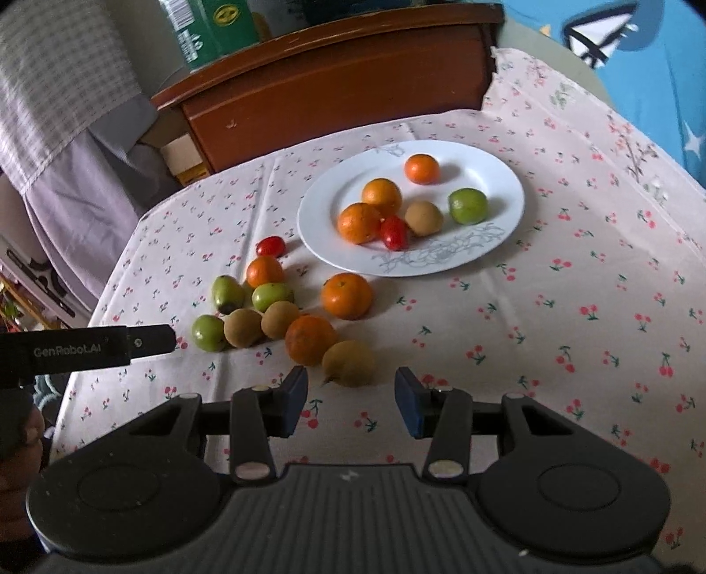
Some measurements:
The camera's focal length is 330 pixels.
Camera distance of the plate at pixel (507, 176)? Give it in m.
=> 0.262
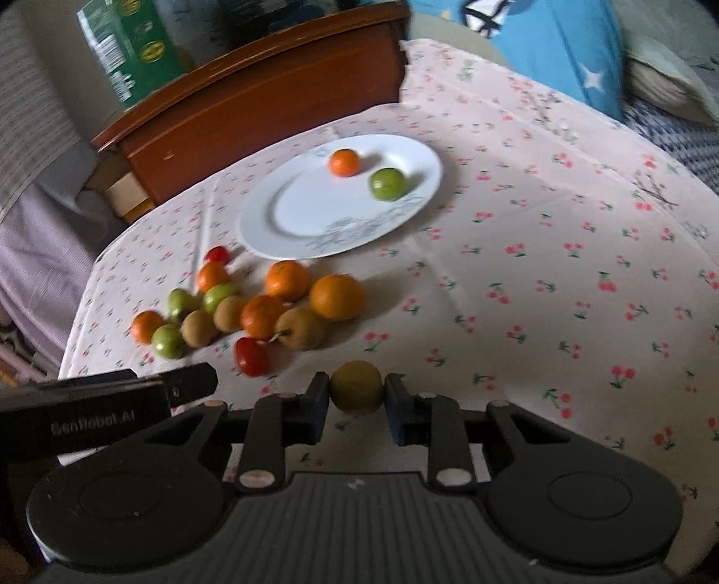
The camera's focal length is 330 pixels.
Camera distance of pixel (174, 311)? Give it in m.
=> 0.254
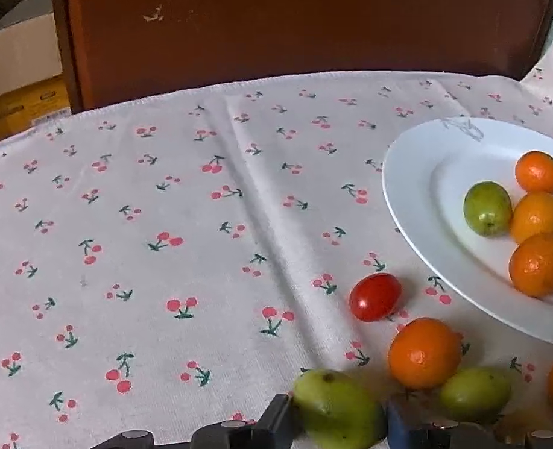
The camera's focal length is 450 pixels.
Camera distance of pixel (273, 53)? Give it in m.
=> 0.348
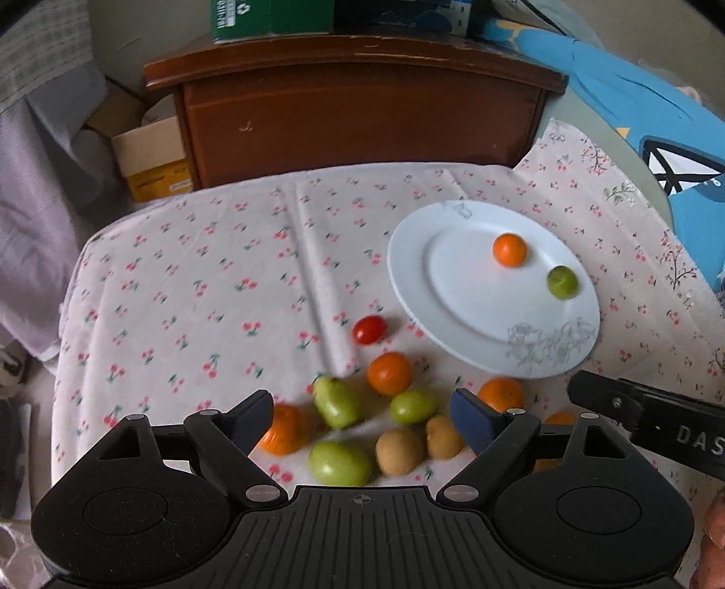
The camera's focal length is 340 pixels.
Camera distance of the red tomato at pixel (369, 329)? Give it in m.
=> 0.233
